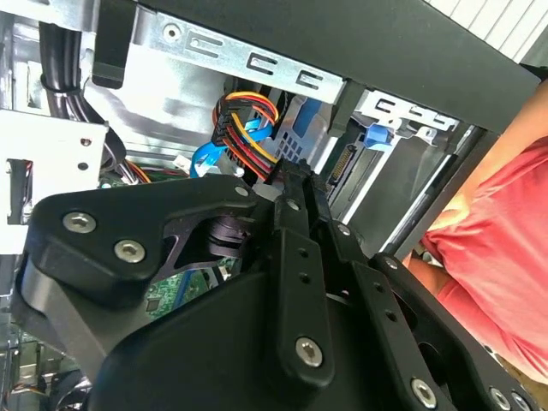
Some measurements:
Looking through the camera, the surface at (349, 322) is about 3.4 inches away.
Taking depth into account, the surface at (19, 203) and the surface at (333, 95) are 5.0 inches apart.
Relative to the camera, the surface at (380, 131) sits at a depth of 7.5 inches.
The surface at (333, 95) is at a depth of 5.7 inches.
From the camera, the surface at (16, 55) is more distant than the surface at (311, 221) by 1.8 inches.
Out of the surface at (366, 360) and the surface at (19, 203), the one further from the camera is the surface at (19, 203).
